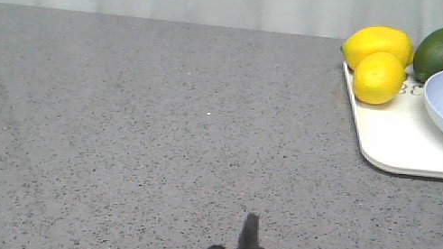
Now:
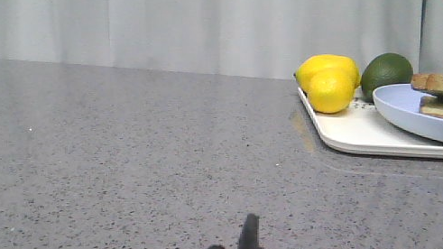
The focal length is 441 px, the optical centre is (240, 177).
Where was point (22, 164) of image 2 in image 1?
[64, 183]
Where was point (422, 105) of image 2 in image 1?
out of view
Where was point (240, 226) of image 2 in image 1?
out of view
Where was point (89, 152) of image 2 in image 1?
[127, 165]
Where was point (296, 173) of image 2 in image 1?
[328, 203]
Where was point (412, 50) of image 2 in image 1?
out of view
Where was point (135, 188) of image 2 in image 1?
[170, 222]
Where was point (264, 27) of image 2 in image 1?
out of view
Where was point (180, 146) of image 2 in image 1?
[215, 156]
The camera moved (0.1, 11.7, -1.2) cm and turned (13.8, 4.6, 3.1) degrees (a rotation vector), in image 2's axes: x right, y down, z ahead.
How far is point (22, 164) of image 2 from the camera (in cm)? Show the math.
In image 1: (64, 183)
Lens distortion: small
Corrected for the turn = (64, 183) rotated by (-13.8, -4.6, -3.1) degrees = (18, 305)
Shift in y = 305 − 164 = 141 px
Pixels from centre = 305 − 177 = 128 px
Depth = (focal length × move down − pixels from centre × move ahead) / shift = (441 × 11.7 − 128 × (-1.2)) / 141 = (5159.7 − (-153.6)) / 141 = 5313.3 / 141 = 37.7 cm
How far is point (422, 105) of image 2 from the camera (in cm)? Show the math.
In image 1: out of view, so can't triangulate
Estimated depth ≈ 53.5 cm
